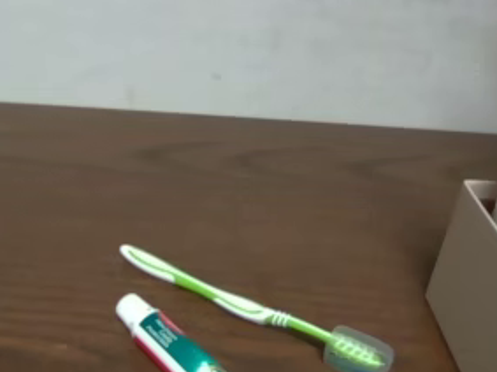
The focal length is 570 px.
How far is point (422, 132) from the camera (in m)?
0.630
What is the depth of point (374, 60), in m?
0.591
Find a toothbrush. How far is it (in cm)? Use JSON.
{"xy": [359, 353], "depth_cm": 31.7}
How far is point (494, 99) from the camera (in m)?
0.623
